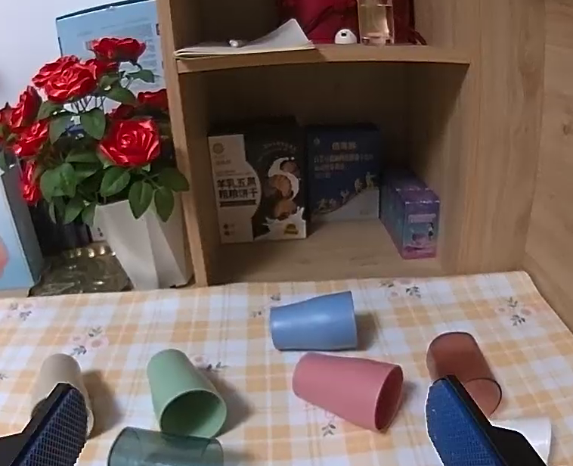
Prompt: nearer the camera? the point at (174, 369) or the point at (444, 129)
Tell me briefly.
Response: The closer one is the point at (174, 369).

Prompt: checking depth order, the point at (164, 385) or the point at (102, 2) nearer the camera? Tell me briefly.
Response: I'd say the point at (164, 385).

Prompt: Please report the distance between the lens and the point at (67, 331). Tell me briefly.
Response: I'd say 0.645m.

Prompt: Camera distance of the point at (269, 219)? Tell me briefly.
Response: The depth is 0.921m.

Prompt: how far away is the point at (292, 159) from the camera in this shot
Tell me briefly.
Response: 0.874m.

